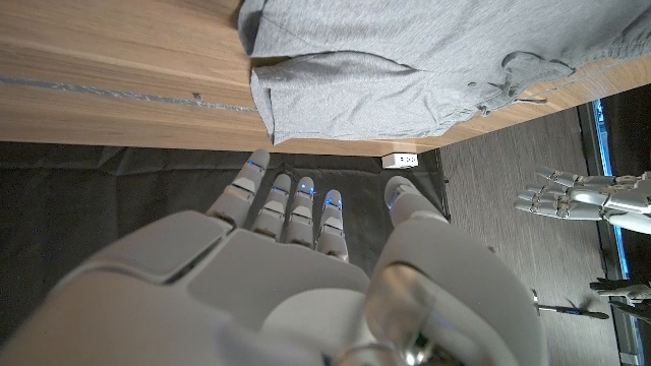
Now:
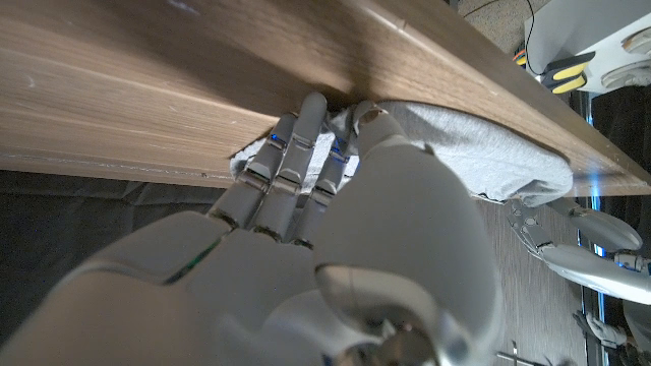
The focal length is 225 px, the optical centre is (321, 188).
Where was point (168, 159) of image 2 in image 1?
[145, 40]
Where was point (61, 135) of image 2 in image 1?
out of view
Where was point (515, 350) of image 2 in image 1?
[535, 298]
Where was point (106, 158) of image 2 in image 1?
[55, 55]
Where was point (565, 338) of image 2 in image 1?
[585, 276]
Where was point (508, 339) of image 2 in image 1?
[527, 288]
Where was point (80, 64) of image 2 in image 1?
out of view
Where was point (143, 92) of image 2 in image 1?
out of view
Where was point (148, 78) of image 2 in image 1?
out of view
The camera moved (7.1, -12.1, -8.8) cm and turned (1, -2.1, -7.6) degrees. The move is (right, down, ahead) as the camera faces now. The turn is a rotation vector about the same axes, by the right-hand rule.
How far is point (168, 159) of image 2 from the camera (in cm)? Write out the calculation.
In image 1: (145, 40)
Lens distortion: small, but non-square pixels can throw off triangulation
Depth ≈ 33.3 cm
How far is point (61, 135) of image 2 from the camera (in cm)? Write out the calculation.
In image 1: out of view, so can't triangulate
Depth ≈ 24.1 cm
